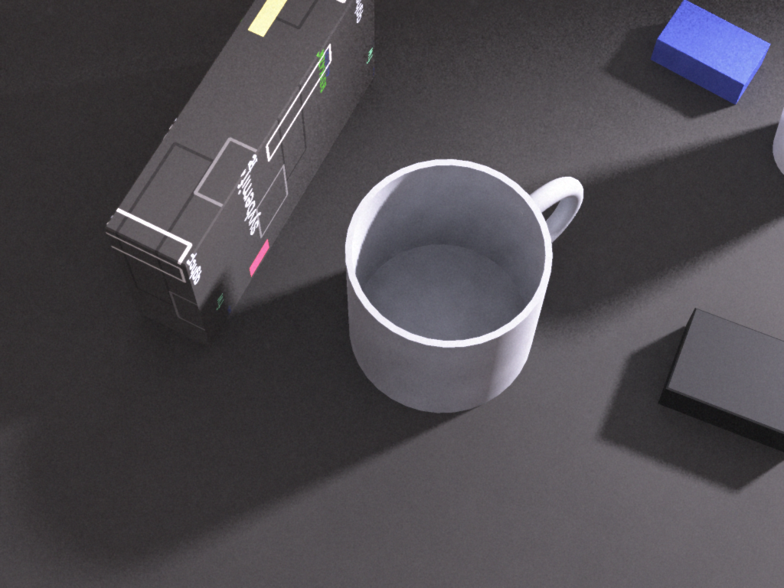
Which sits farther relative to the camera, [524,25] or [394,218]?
[524,25]

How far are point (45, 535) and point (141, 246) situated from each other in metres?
0.152

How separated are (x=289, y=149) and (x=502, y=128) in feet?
0.437

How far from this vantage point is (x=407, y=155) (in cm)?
76.2

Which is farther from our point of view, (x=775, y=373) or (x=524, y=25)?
(x=524, y=25)

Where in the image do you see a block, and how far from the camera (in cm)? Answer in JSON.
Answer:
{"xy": [710, 51], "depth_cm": 76.4}

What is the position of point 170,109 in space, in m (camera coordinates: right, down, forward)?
(-0.118, -0.099, 0.771)

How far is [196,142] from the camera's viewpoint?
65.2 cm

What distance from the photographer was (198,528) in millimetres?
682

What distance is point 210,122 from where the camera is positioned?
2.151ft

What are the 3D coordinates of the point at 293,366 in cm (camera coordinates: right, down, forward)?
(-4.9, 3.6, 71.4)

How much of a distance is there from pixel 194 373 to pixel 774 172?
31.8 centimetres

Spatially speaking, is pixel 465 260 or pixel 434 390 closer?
pixel 434 390

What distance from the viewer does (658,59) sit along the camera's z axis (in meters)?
0.781

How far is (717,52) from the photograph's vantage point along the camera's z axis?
0.764 m

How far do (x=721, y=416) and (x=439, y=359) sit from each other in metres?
0.148

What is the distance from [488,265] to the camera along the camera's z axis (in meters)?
0.732

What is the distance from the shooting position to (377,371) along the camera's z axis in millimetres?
688

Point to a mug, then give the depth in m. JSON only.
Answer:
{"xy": [450, 280], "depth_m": 0.729}
